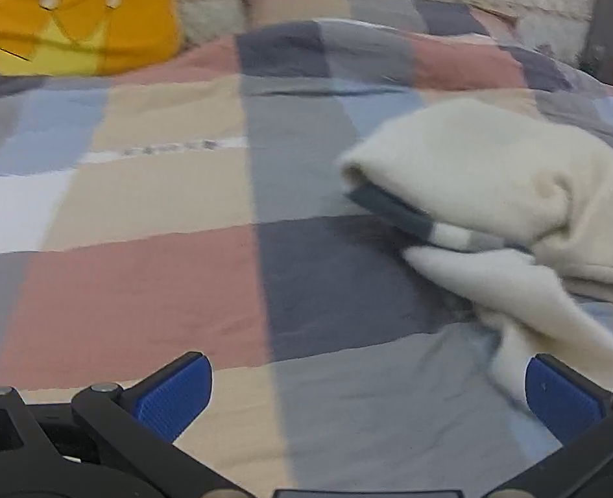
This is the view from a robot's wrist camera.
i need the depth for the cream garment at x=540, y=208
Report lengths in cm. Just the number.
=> 39.8
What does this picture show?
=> A gripper with blue pads is over a bed-like surface covered in a multicoloured checked fabric, with a crumpled cream garment on the right and an orange and yellow item at the top left.
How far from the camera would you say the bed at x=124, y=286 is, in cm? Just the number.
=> 40.3
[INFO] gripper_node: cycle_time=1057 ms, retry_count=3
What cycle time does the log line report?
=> The log line reports a cycle time of 1057 ms.
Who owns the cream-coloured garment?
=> The photo can't tell me who owns it.
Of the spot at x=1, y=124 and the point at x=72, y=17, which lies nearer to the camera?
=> spot at x=1, y=124
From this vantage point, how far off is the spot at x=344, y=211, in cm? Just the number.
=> 49.3
